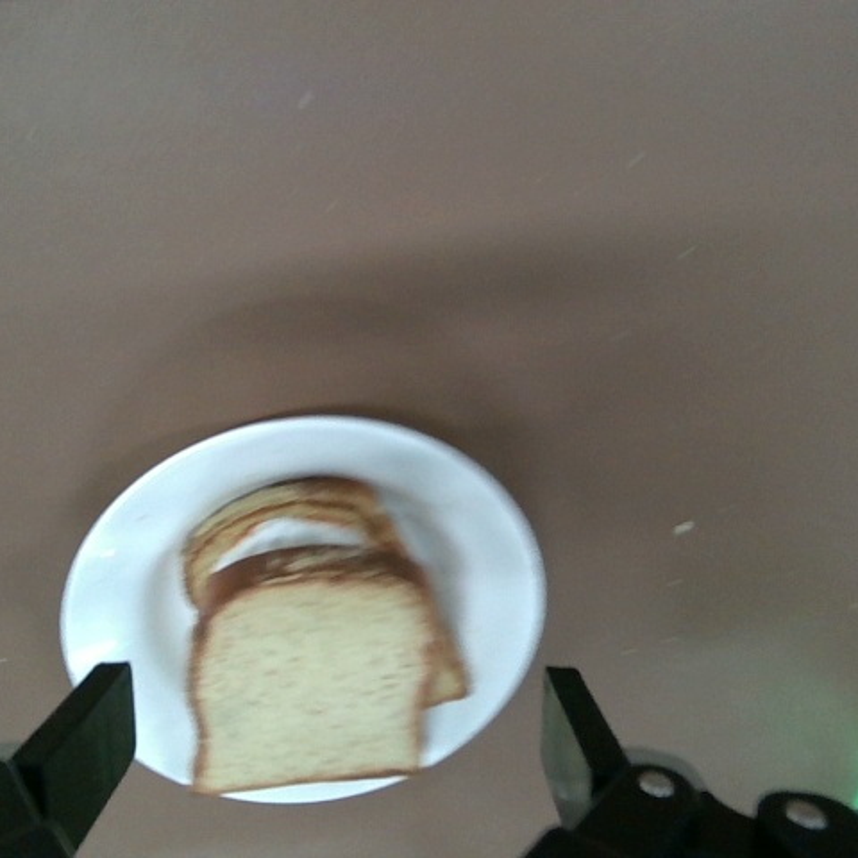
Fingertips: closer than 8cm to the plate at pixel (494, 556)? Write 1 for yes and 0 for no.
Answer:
0
